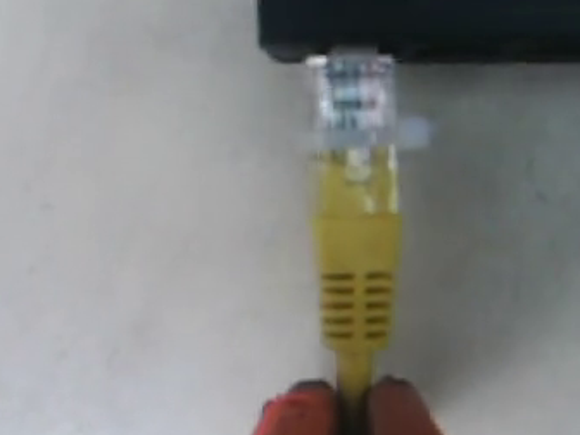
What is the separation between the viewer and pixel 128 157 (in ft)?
0.435

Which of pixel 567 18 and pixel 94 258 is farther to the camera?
pixel 94 258

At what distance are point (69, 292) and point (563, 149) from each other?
8.0 cm

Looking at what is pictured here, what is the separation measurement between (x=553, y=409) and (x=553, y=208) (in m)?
0.032

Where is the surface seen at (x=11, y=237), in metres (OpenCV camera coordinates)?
(-0.043, 0.003, 0.135)

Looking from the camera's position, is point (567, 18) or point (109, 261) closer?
point (567, 18)

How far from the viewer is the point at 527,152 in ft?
0.420

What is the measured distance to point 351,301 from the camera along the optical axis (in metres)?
0.109

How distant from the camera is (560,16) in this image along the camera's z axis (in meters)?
0.102

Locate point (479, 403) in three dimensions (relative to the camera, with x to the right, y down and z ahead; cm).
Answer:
(3.0, 2.9, 13.2)

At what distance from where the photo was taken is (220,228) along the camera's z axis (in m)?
0.133

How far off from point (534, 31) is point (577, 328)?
5.1 cm

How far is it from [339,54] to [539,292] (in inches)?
2.07

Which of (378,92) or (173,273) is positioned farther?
(173,273)

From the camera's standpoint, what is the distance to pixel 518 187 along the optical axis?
0.129 meters

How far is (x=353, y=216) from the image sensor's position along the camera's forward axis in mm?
105

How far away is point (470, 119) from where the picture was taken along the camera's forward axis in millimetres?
128

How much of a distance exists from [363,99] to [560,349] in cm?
5.6

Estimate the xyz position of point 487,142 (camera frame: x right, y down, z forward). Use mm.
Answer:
(30, -12, 128)

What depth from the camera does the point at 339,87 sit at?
0.102 metres

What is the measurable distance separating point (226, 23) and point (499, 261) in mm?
55
